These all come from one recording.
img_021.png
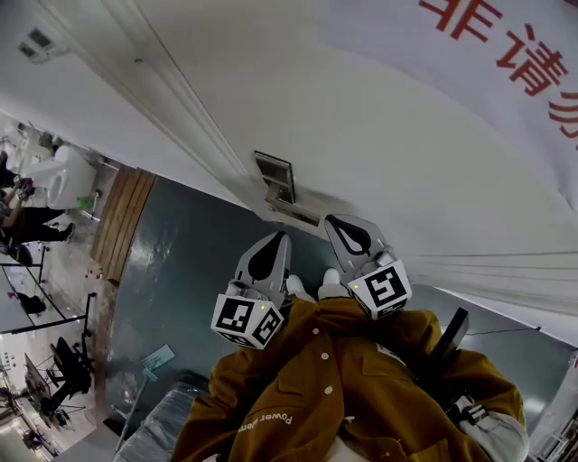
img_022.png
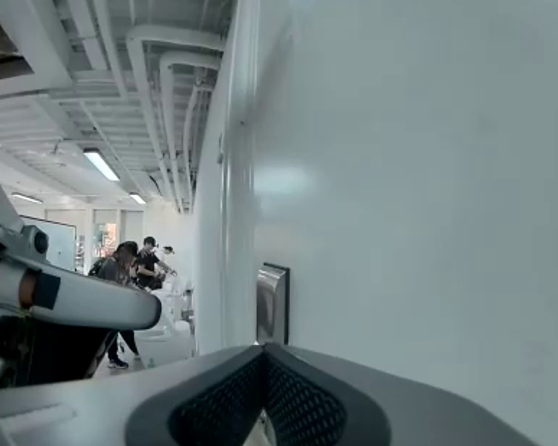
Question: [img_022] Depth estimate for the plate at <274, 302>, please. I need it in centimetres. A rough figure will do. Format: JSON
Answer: {"result_cm": 22}

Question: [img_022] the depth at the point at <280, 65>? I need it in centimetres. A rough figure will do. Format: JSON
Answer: {"result_cm": 25}

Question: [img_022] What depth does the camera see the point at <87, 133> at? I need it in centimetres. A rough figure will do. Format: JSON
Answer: {"result_cm": 204}

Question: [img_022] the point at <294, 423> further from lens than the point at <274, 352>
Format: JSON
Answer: {"result": false}

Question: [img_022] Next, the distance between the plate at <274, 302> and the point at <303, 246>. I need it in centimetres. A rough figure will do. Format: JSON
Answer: {"result_cm": 8}

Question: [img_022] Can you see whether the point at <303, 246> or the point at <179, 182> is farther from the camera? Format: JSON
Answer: {"result": "point at <179, 182>"}

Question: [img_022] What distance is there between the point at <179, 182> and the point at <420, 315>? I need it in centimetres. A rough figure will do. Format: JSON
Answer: {"result_cm": 347}

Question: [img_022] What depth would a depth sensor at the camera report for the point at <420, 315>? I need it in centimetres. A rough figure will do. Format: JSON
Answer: {"result_cm": 8}

